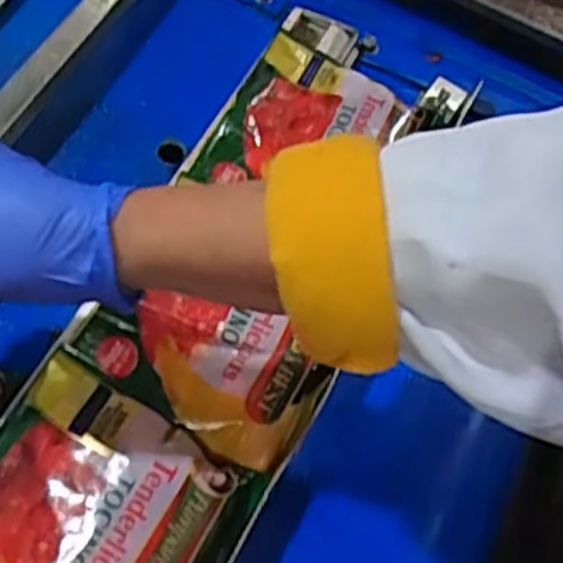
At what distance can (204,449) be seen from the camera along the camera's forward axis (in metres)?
0.45

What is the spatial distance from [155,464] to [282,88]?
0.853 ft

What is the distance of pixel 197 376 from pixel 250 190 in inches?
5.67

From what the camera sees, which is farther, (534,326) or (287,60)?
(287,60)

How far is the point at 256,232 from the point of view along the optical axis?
1.160 ft

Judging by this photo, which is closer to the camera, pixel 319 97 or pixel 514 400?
pixel 514 400

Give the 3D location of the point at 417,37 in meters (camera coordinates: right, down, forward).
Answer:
(0.100, -0.180, 0.645)

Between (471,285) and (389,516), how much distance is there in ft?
0.65

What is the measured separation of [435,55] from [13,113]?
0.30 m

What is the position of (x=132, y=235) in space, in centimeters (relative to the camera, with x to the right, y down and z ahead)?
(-6.0, -1.9, 35.2)

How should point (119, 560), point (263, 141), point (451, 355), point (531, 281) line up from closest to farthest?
point (531, 281), point (451, 355), point (119, 560), point (263, 141)

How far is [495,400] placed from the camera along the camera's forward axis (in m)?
0.35

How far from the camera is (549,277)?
0.31 m

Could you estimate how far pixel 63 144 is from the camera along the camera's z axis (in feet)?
1.79

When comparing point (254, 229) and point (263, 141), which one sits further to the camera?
point (263, 141)

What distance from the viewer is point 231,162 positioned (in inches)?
21.00

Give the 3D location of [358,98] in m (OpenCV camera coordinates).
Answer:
(0.049, -0.118, 0.566)

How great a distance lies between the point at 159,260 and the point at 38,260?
48 millimetres

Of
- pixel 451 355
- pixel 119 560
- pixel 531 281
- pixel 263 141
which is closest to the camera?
pixel 531 281

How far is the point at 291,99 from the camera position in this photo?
0.56 m

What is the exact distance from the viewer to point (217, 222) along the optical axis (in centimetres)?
35.1

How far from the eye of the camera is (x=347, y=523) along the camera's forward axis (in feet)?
1.55

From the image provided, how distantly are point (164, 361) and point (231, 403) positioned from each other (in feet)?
0.14
